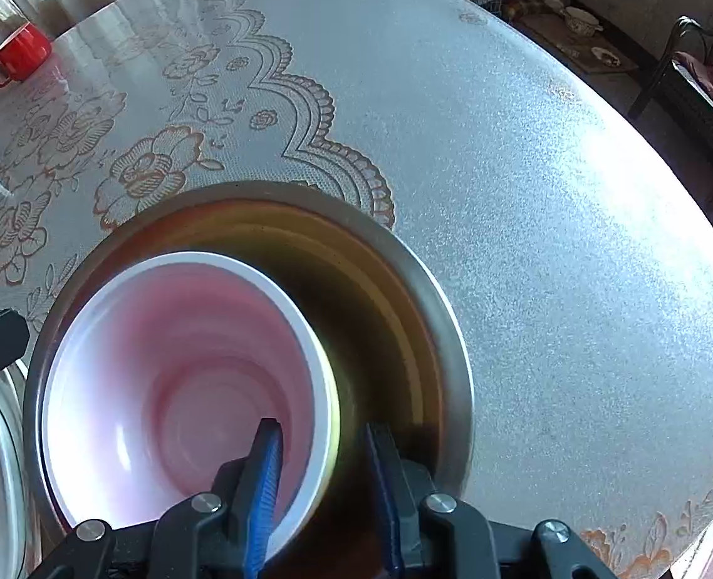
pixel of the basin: (431, 317)
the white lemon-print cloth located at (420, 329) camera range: Not visible
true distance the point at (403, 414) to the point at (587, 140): 0.23 meters
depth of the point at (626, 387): 0.15 meters
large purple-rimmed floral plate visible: No
